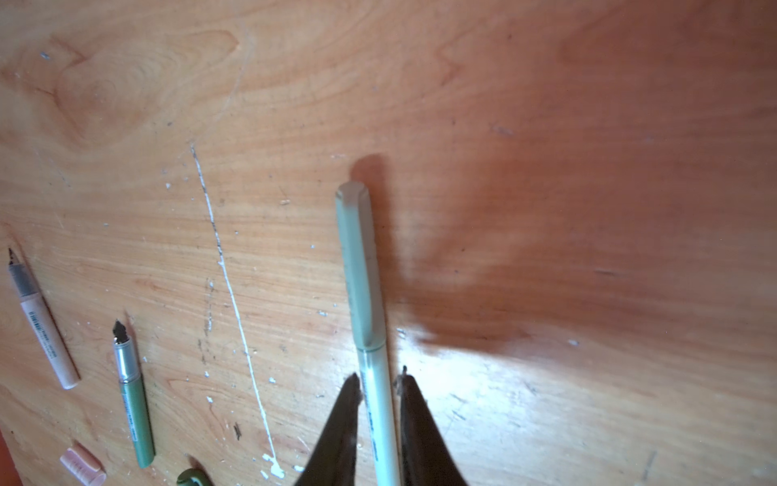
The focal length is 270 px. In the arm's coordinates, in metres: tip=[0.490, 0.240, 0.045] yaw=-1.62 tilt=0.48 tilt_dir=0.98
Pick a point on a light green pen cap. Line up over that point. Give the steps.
Light green pen cap: pixel (354, 209)
Going straight down, the gripper lands at: (393, 359)
Offset right in the picture ≈ -0.013 m
Offset up in the picture ≈ 0.056 m
Picture right, in the arm's axes = (cos(yaw), sin(yaw)) = (cos(-1.62), sin(-1.62)) = (-0.049, -0.999)
Picture up, in the arm's axes = (-sin(yaw), cos(yaw)) = (0.999, -0.049)
Move = offset right * picture right + offset up * picture up = -0.013 * (-0.049, -0.999) + 0.056 * (0.999, -0.049) = (0.057, 0.010) m
Goal = tip + move = (0.490, 0.240) + (0.057, 0.010) = (0.547, 0.250) m
Length of the move = sqrt(0.057^2 + 0.010^2) = 0.058 m
Lined up already (within 0.02 m)? 0.058 >= 0.02, so no
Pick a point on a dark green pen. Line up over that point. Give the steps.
Dark green pen: pixel (128, 365)
Going straight down, the gripper lands at: (393, 359)
Offset right in the picture ≈ -0.196 m
Offset up in the picture ≈ -0.057 m
Picture right, in the arm's axes = (cos(yaw), sin(yaw)) = (cos(-1.62), sin(-1.62)) = (-0.049, -0.999)
Picture up, in the arm's axes = (-sin(yaw), cos(yaw)) = (0.999, -0.049)
Move = offset right * picture right + offset up * picture up = -0.196 * (-0.049, -0.999) + (-0.057) * (0.999, -0.049) = (-0.047, 0.199) m
Goal = tip + move = (0.490, 0.240) + (-0.047, 0.199) = (0.443, 0.439) m
Length of the move = sqrt((-0.047)^2 + 0.199^2) = 0.204 m
Lined up already (within 0.02 m)? 0.204 >= 0.02, so no
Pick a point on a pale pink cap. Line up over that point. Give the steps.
Pale pink cap: pixel (79, 461)
Going straight down, the gripper lands at: (393, 359)
Offset right in the picture ≈ -0.340 m
Offset up in the picture ≈ -0.207 m
Picture right, in the arm's axes = (cos(yaw), sin(yaw)) = (cos(-1.62), sin(-1.62)) = (-0.049, -0.999)
Picture up, in the arm's axes = (-sin(yaw), cos(yaw)) = (0.999, -0.049)
Move = offset right * picture right + offset up * picture up = -0.340 * (-0.049, -0.999) + (-0.207) * (0.999, -0.049) = (-0.190, 0.350) m
Goal = tip + move = (0.490, 0.240) + (-0.190, 0.350) = (0.300, 0.590) m
Length of the move = sqrt((-0.190)^2 + 0.350^2) = 0.398 m
Lined up already (within 0.02 m)? 0.398 >= 0.02, so no
